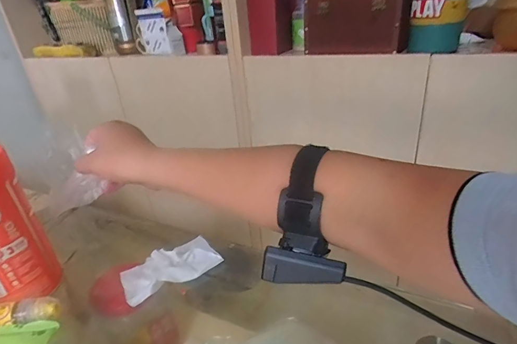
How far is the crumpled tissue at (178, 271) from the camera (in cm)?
44.6
